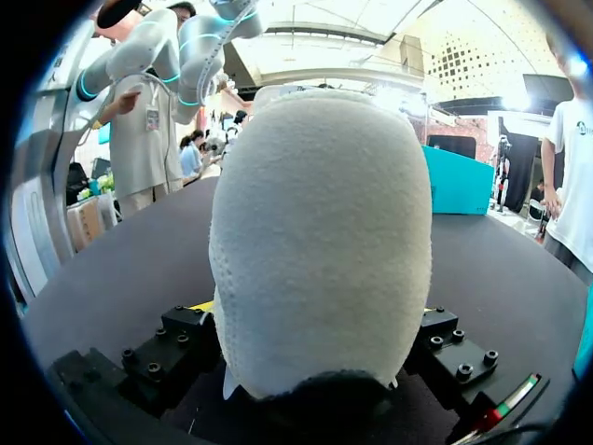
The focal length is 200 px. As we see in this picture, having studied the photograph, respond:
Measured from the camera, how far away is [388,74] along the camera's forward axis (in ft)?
14.354

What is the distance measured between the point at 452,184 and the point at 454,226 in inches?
4.18

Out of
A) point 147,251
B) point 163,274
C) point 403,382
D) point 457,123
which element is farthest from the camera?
point 457,123

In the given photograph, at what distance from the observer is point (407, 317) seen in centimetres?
4.3

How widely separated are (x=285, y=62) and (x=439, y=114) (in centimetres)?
514.4

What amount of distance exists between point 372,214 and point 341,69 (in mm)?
6832

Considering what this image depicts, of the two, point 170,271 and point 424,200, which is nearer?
point 424,200

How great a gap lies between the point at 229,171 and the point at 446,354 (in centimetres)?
9.4

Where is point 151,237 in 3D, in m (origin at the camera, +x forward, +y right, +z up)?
(0.254, -0.236, -0.022)

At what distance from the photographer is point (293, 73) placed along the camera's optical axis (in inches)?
197.23

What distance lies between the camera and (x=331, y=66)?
4.704m

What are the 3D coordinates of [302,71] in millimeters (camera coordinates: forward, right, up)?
(4939, 89, 4854)

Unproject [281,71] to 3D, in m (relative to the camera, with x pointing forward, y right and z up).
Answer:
(5.021, -0.606, 4.938)

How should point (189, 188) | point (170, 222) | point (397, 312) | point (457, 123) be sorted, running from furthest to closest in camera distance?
point (457, 123) → point (189, 188) → point (170, 222) → point (397, 312)

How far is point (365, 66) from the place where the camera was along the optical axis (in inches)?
174.78

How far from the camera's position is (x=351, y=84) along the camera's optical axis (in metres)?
4.927

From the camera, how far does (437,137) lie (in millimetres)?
4353

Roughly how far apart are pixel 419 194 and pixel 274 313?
0.050 meters

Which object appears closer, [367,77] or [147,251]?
[147,251]

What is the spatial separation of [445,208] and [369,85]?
649.2cm

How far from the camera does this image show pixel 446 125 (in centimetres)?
416.6

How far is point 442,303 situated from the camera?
124mm

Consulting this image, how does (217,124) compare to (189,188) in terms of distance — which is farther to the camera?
(217,124)
